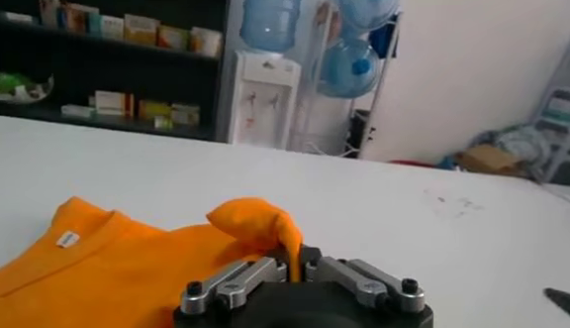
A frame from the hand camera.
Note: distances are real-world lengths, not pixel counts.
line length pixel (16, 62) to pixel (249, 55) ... 1.20 m
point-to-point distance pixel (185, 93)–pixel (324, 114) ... 0.82 m
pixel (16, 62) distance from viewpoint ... 1.59 m
